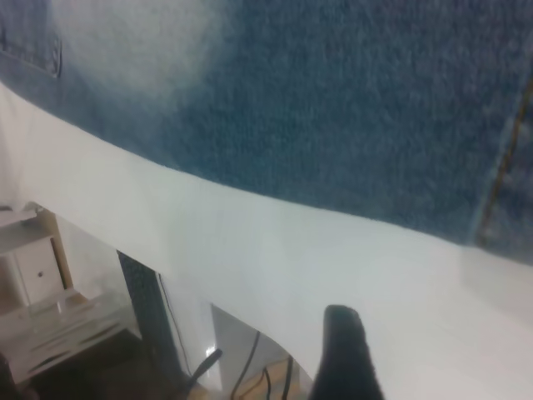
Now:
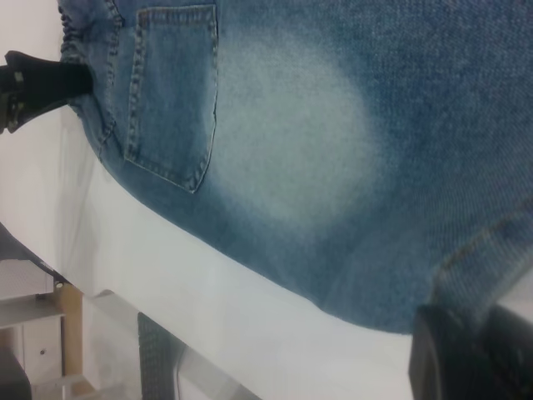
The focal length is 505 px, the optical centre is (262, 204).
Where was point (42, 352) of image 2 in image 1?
[39, 275]
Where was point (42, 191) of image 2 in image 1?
out of view
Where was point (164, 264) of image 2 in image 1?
[70, 166]
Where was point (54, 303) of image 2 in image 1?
[41, 226]
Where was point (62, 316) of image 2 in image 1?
[51, 237]
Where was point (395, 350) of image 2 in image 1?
[291, 216]
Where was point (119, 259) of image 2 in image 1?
[31, 169]
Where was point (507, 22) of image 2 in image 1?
out of view
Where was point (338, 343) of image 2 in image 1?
[240, 219]
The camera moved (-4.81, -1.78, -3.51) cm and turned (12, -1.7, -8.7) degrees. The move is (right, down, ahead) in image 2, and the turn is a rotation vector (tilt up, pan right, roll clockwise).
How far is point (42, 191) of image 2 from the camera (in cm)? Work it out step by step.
Match in image 1: out of view, so can't triangulate
Depth by eye ≈ 62.2 cm
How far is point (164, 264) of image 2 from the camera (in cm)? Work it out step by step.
Match in image 1: (70, 166)
Lens distortion: small
With the camera's turn undone = (70, 166) rotated by (-12, 1.7, 8.7) degrees = (87, 244)
Parallax in x = 87 - 164 = -77 px
Pixels from centre = 87 - 262 = -175 px
Depth = (focal length * move right - pixels from centre * move ahead) / parallax = (505 * (-4.81) - (-175) * (-3.51)) / (-77) = (-2429.05 - 614.25) / (-77) = -3043.3 / (-77) = 39.5 cm
